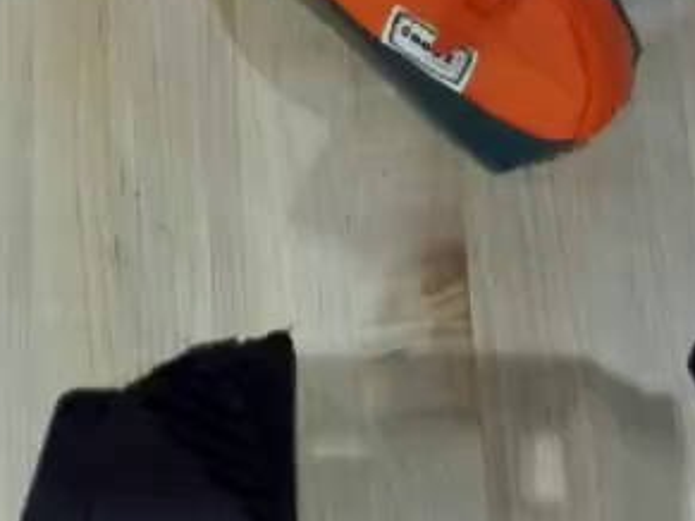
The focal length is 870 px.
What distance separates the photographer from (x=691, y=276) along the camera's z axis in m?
0.35

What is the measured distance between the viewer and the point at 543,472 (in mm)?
342

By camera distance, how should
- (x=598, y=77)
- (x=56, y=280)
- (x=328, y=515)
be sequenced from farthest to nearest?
(x=56, y=280)
(x=328, y=515)
(x=598, y=77)

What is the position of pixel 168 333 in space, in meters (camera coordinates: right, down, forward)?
(-0.075, 0.030, 0.358)

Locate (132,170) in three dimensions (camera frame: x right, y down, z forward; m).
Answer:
(-0.093, -0.038, 0.371)

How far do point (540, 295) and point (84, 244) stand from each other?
191 mm

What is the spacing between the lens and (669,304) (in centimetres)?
35.1

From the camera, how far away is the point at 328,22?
0.38 metres

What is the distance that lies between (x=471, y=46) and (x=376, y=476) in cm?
16.8

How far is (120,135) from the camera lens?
14.70 inches

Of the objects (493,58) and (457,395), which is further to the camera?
(457,395)

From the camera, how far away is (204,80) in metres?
0.38

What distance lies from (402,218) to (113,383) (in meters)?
0.14

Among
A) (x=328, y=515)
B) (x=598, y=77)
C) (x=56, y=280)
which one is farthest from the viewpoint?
(x=56, y=280)

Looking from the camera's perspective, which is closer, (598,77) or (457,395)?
(598,77)

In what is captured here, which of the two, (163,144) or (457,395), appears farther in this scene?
(163,144)

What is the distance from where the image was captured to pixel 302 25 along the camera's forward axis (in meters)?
0.38

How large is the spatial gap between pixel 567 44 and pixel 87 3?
0.21 meters

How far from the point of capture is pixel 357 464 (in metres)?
0.35

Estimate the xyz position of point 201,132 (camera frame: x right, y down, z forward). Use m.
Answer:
(-0.063, -0.055, 0.372)

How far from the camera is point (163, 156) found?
0.37m

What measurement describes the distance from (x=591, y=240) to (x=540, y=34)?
0.316ft

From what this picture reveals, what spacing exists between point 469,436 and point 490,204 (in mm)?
94
